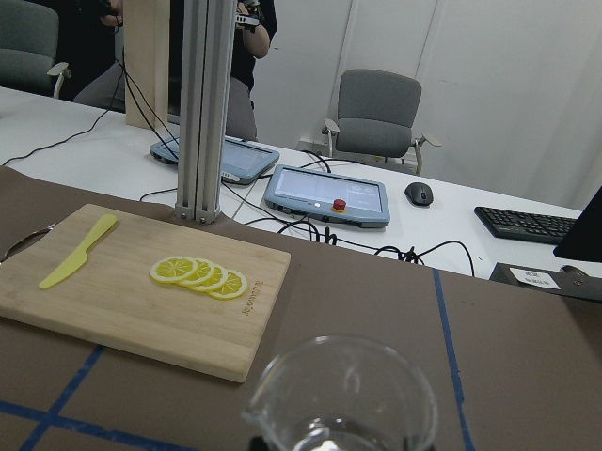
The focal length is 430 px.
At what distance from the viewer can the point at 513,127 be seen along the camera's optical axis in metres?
2.448

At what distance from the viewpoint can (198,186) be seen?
0.674m

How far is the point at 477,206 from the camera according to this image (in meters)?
1.236

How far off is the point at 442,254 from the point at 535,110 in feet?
6.087

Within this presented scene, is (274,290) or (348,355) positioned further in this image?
(274,290)

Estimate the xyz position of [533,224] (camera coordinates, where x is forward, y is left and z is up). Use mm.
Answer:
(1149, -612, 0)

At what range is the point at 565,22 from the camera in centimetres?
217.4

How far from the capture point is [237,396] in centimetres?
44.4

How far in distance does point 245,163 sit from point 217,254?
0.563 meters

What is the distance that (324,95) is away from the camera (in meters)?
2.490

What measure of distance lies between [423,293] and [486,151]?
214.4 cm

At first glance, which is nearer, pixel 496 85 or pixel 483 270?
pixel 483 270

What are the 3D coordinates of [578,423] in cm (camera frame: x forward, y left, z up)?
(48.8, -31.1, -22.5)

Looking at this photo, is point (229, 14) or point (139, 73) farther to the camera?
point (139, 73)

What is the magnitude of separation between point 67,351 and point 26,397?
0.060 m

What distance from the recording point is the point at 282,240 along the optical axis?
71.3cm

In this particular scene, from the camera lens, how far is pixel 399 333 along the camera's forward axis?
1.866 ft

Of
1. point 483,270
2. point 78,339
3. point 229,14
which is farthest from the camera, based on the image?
point 483,270

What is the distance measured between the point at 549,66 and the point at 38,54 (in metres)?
2.718

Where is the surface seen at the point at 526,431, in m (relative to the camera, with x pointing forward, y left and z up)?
(0.466, -0.241, -0.224)

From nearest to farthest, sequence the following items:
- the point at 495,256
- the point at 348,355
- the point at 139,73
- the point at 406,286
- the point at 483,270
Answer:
1. the point at 348,355
2. the point at 406,286
3. the point at 483,270
4. the point at 495,256
5. the point at 139,73

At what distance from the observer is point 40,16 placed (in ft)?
7.352

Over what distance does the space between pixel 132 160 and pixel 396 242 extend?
69.9 cm
